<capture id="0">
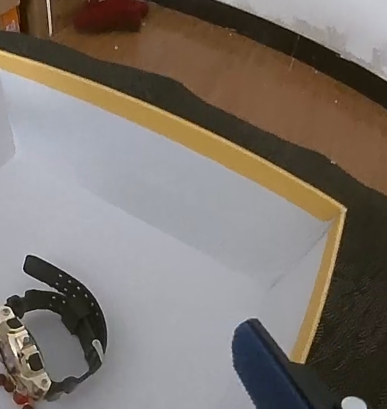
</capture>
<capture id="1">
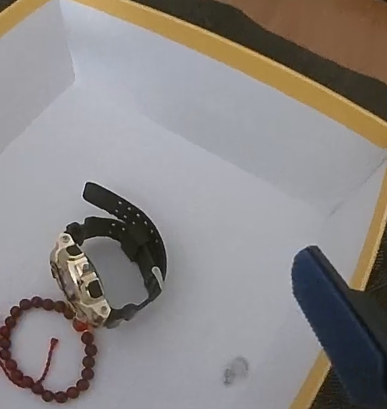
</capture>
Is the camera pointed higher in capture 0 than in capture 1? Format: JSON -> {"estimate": "yes"}
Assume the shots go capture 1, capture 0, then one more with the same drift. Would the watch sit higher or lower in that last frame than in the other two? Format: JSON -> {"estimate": "lower"}
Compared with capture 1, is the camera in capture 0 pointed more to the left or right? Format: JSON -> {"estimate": "right"}
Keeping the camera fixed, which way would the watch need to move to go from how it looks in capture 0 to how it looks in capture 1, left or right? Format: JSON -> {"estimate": "right"}
